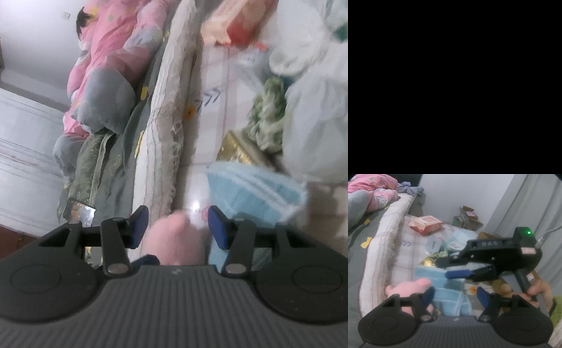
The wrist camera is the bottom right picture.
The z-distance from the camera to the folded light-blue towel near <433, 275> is 253 millimetres.
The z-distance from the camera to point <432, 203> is 1630 millimetres.
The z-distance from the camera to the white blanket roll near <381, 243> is 228 millimetres.
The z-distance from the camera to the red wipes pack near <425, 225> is 431 millimetres.
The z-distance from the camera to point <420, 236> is 442 millimetres.
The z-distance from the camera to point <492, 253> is 129 millimetres.
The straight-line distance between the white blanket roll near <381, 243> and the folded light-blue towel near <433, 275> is 187 millimetres.
